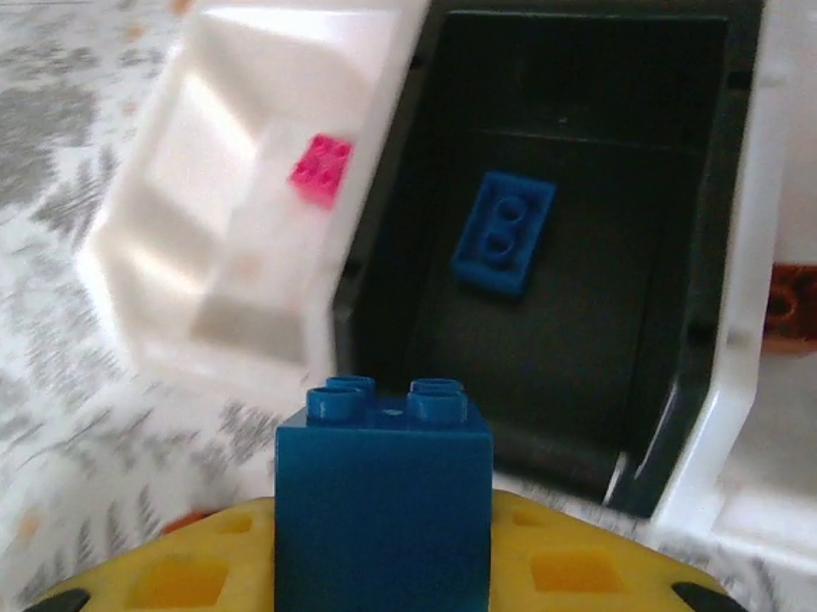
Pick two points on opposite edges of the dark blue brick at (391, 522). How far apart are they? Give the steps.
Actual size ≈ 3.1 cm
Endpoints: (276, 522), (490, 522)
Size in pixels = 490 - 276 = 214 px
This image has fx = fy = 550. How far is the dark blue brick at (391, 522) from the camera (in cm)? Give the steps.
Depth = focal length × actual size / size in pixels = 550 × 3.1 / 214 = 8.0 cm
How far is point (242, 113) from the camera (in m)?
0.304
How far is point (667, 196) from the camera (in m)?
0.241
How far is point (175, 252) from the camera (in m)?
0.278
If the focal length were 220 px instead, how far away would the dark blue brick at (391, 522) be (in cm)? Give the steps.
Depth = focal length × actual size / size in pixels = 220 × 3.1 / 214 = 3.2 cm
